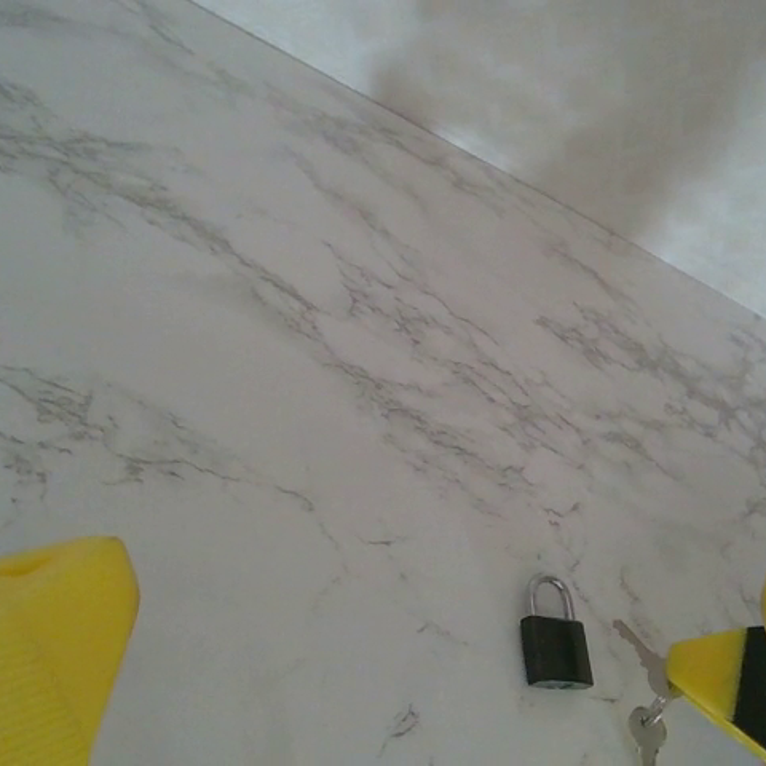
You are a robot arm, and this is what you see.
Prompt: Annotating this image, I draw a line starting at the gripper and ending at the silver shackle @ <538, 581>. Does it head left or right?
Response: Right

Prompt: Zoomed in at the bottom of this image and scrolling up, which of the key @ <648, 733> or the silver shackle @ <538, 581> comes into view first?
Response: The key

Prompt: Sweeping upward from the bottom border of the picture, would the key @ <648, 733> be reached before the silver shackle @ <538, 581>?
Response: Yes

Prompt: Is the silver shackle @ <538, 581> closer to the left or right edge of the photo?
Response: Right

